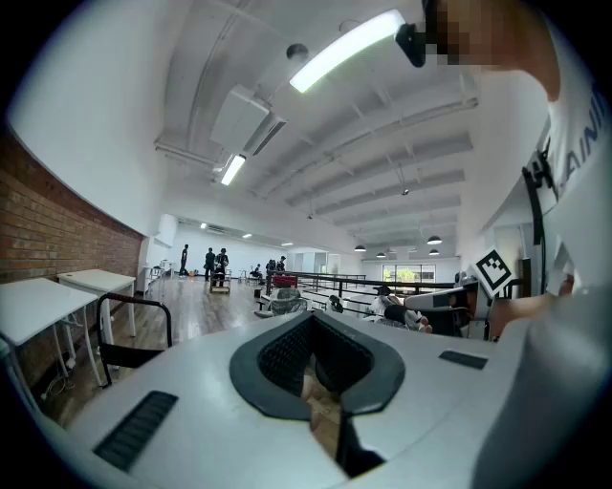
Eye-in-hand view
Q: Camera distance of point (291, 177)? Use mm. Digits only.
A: 3450
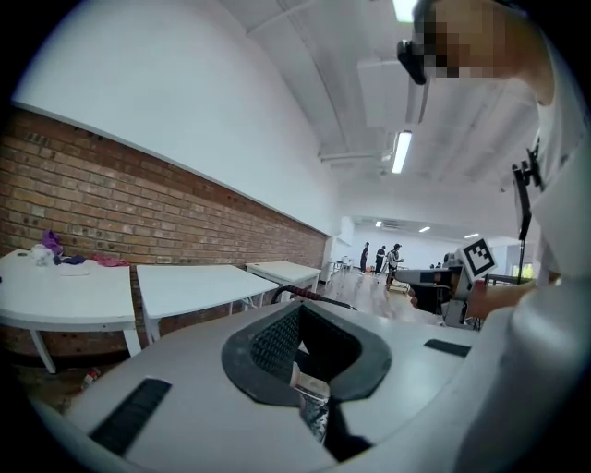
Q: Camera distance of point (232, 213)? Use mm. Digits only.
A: 1216
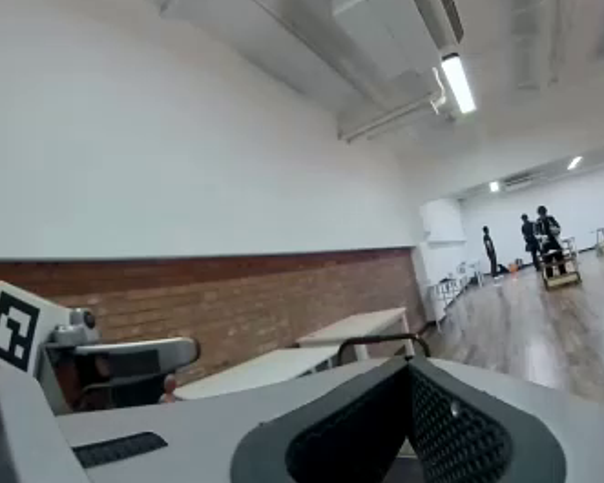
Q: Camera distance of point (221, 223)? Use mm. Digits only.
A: 1780
